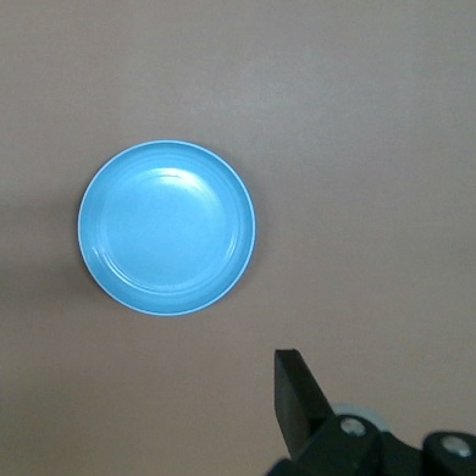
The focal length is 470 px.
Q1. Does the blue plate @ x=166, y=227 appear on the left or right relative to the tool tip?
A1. Right

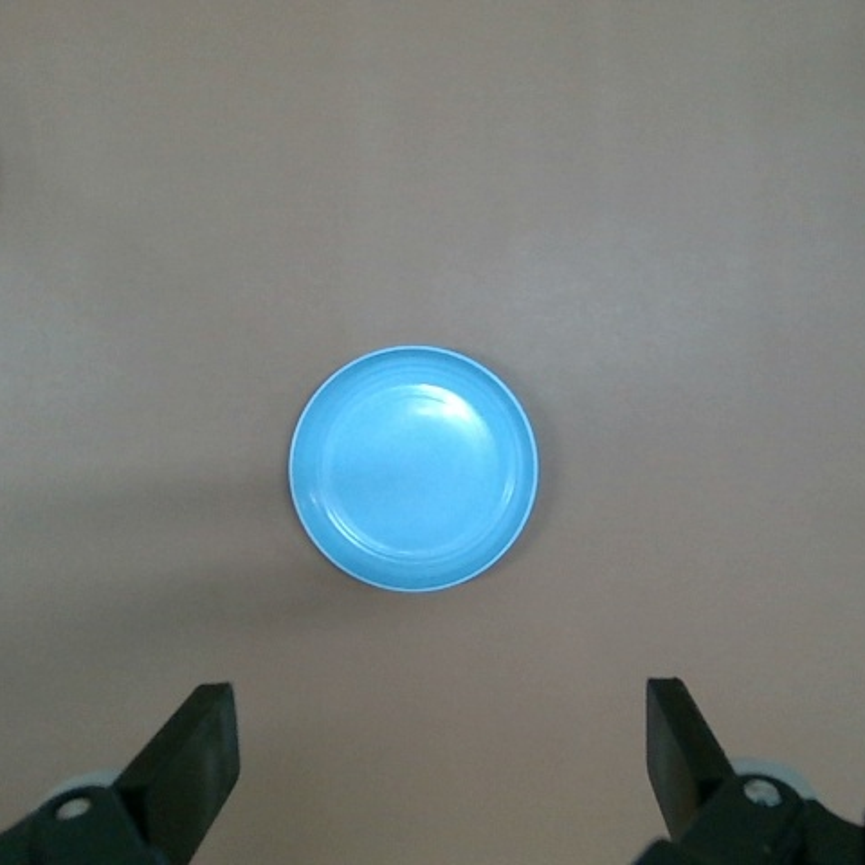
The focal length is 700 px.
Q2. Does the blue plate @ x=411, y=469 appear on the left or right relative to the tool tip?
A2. Left

